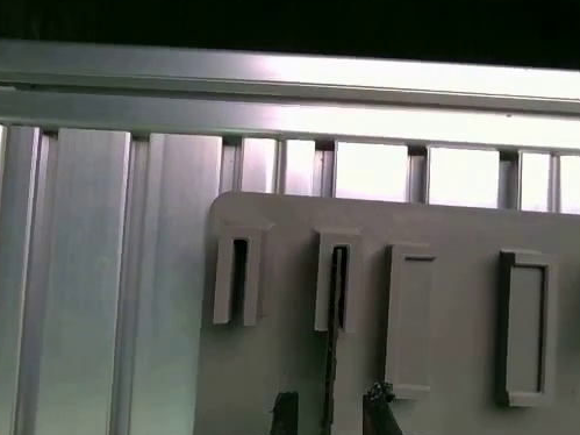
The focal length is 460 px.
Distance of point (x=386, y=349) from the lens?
Around 0.175m.

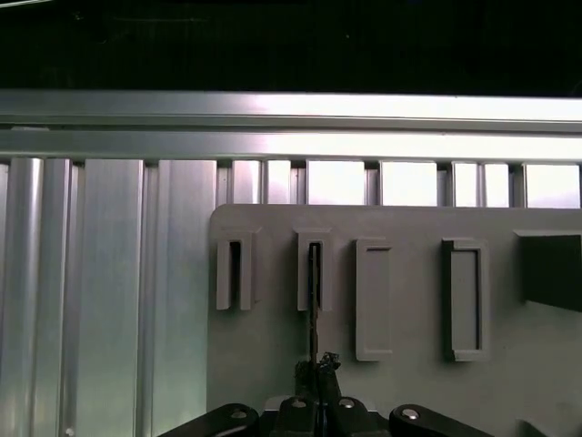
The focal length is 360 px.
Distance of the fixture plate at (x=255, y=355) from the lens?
Around 0.182m.

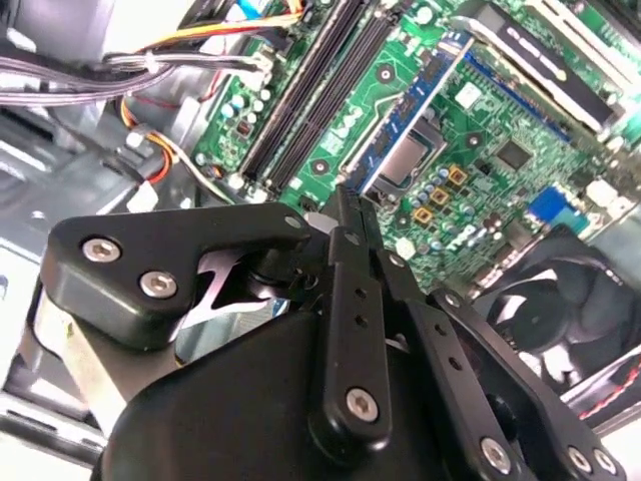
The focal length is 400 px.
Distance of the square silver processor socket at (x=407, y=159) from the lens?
Around 0.272m.

